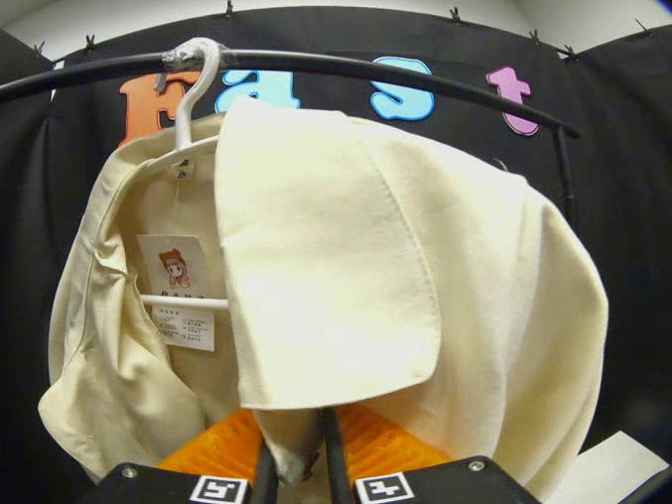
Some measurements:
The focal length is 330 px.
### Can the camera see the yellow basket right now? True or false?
false

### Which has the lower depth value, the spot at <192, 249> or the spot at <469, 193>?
Closer: the spot at <469, 193>

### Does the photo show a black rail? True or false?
true

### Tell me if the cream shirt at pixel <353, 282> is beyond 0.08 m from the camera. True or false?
true

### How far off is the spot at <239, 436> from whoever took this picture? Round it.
Its depth is about 0.09 m.

